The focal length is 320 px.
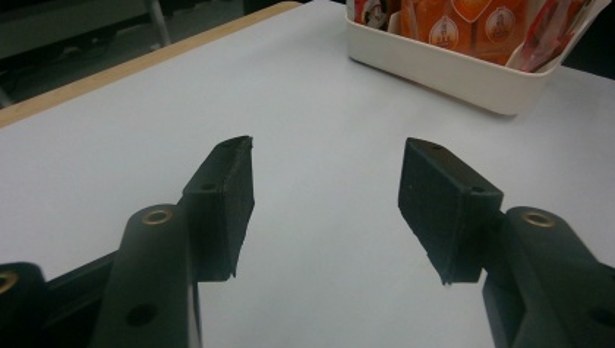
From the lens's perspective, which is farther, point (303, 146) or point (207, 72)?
point (207, 72)

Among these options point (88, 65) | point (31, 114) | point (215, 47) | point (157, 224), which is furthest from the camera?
point (88, 65)

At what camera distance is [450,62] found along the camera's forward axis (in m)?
0.32

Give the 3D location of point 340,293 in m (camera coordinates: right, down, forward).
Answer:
(0.020, 0.074, 0.197)

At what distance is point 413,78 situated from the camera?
0.36 meters

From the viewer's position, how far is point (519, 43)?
12.94 inches

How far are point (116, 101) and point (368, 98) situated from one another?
0.886 ft

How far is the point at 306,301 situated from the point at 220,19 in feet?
7.46

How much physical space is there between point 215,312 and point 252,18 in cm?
49.1

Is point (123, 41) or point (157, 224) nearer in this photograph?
point (157, 224)

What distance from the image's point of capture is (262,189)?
255 mm

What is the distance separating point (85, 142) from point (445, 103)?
14.24 inches

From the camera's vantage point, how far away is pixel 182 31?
1959mm

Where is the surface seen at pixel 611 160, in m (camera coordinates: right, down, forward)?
(0.276, -0.013, 0.286)

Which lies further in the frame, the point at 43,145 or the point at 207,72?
the point at 207,72

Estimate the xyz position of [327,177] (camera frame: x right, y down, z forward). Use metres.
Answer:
(0.016, 0.003, 0.266)

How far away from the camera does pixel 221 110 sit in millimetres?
329

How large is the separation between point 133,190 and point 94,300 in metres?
0.21

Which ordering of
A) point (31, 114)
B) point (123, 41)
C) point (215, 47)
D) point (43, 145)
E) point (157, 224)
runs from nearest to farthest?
point (157, 224) < point (43, 145) < point (31, 114) < point (215, 47) < point (123, 41)

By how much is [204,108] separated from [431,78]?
0.24 metres

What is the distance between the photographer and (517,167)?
0.912 feet

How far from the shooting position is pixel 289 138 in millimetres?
300

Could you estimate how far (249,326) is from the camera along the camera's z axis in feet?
0.60
